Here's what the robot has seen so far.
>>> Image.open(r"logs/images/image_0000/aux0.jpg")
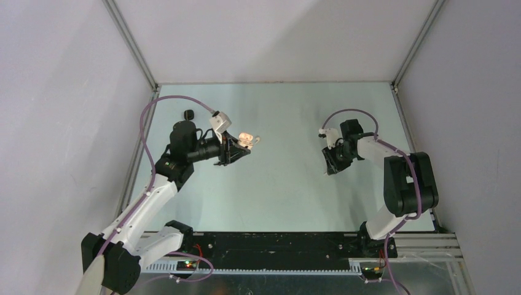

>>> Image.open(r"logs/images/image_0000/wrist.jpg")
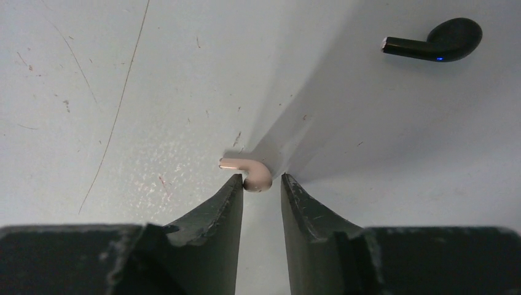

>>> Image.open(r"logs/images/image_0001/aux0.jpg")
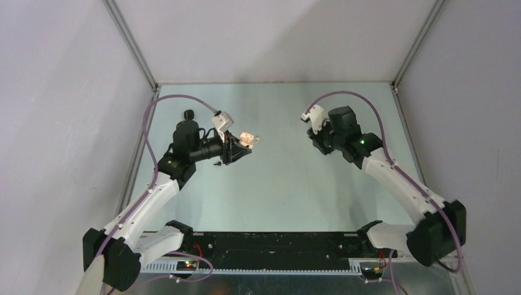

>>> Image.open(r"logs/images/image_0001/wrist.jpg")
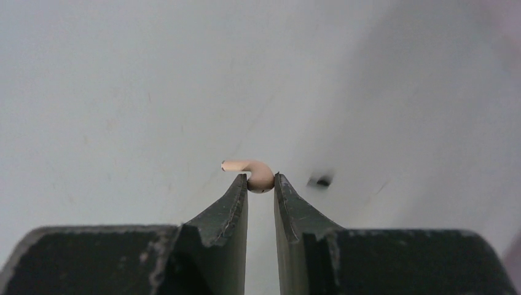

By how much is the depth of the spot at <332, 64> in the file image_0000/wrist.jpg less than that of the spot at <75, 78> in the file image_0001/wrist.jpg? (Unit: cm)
18.2 cm

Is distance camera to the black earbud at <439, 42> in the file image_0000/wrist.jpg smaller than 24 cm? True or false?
true

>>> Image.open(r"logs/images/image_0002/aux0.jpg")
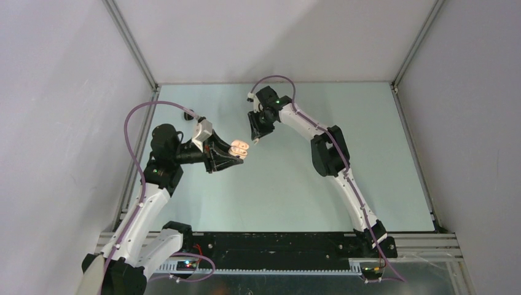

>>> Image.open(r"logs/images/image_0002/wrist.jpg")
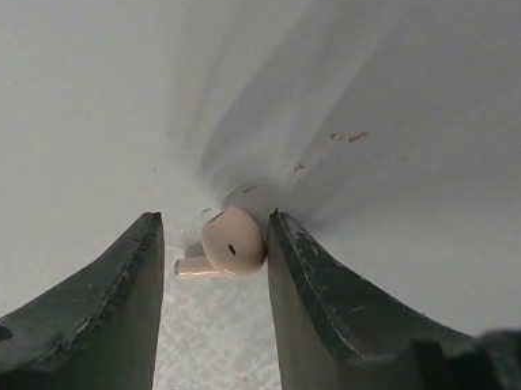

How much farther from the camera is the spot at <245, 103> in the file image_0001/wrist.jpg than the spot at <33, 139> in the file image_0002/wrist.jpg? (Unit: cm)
17.3 cm

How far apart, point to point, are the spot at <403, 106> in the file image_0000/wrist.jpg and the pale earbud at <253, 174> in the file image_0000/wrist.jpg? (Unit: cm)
around 8.2 cm

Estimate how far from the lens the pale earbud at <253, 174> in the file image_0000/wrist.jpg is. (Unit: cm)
around 14.9 cm

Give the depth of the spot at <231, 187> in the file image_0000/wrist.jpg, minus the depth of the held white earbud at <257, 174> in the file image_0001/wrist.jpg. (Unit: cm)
-2.5 cm

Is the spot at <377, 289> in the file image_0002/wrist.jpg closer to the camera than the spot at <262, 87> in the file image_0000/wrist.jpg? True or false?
true

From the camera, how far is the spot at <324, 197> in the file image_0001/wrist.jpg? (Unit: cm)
around 36.2 cm

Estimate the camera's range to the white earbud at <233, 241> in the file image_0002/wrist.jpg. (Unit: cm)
around 15.0 cm

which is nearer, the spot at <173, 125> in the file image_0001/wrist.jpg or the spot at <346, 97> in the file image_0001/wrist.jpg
the spot at <173, 125> in the file image_0001/wrist.jpg

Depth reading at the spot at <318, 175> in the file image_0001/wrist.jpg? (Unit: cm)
around 36.0 cm

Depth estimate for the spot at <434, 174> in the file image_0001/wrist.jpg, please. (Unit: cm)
around 40.1 cm

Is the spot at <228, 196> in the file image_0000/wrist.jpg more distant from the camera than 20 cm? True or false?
false

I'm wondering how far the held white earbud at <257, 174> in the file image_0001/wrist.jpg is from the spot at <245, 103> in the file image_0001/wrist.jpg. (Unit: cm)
around 21.2 cm

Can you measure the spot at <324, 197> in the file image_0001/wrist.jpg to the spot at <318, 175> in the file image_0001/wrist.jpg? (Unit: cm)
around 3.2 cm

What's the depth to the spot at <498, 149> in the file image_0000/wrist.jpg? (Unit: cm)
around 12.0 cm

